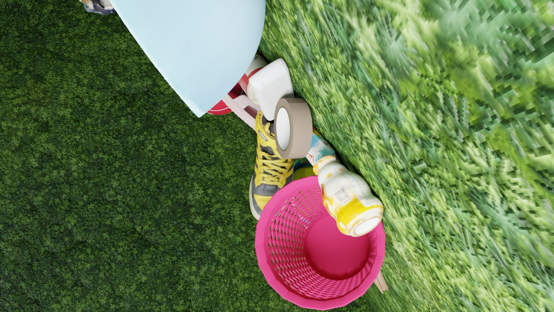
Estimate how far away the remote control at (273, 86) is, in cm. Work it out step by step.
Edges: (249, 99), (287, 67)
Physical size parallel to the image plane ≈ 7.8 cm
Apparent size = sqrt((287 - 249)^2 + (99 - 67)^2) = 50 px
Focal length ≈ 400 px
Distance from the camera = focal length * physical size / apparent size = 400 * 7.8 / 50 = 62.4 cm
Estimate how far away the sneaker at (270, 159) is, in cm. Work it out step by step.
Edges: (262, 112), (253, 216)
Physical size parallel to the image plane ≈ 19.8 cm
Apparent size = sqrt((262 - 253)^2 + (216 - 112)^2) = 104 px
Distance from the camera = focal length * physical size / apparent size = 400 * 19.8 / 104 = 76.2 cm
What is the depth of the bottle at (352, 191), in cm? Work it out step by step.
Edges: (318, 160), (371, 230)
Physical size parallel to the image plane ≈ 11.4 cm
Apparent size = sqrt((371 - 318)^2 + (230 - 160)^2) = 88 px
Distance from the camera = focal length * physical size / apparent size = 400 * 11.4 / 88 = 51.8 cm
